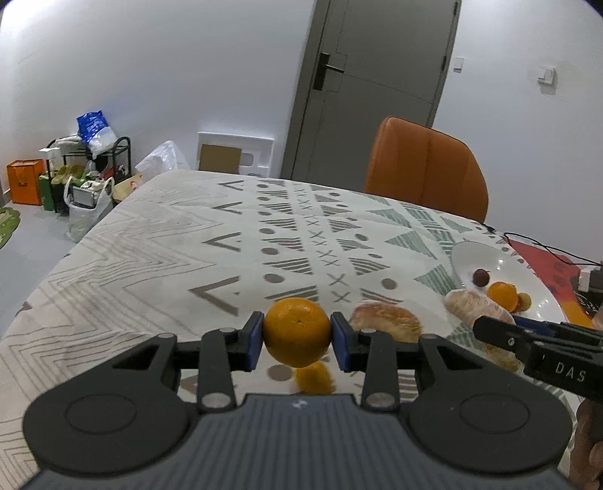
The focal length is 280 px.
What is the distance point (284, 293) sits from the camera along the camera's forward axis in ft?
0.823

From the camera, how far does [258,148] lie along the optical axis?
5.211 ft

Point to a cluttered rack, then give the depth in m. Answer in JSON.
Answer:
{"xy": [91, 166], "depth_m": 1.351}

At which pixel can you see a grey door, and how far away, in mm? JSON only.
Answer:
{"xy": [377, 75], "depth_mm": 1390}

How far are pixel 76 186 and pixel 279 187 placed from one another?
4.854 ft

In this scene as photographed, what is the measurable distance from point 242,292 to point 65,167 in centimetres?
203.8

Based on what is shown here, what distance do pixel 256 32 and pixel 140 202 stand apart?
1.454m

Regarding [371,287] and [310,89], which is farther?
[310,89]

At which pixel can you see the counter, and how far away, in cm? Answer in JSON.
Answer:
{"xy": [151, 256], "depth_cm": 25.7}

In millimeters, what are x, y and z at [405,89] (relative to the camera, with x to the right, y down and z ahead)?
(659, -1008, 1437)

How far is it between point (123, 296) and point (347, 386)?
0.200 meters

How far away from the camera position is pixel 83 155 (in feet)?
4.418

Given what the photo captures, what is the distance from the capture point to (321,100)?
4.823 feet

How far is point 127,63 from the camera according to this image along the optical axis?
1.188 m

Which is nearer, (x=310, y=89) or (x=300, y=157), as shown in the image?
(x=310, y=89)

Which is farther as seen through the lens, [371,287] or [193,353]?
[371,287]

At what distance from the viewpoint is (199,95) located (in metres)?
1.392

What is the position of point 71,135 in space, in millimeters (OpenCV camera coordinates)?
(-1564, -802, 1322)

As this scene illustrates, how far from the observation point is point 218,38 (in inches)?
47.52

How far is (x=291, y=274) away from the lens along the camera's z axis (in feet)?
0.897
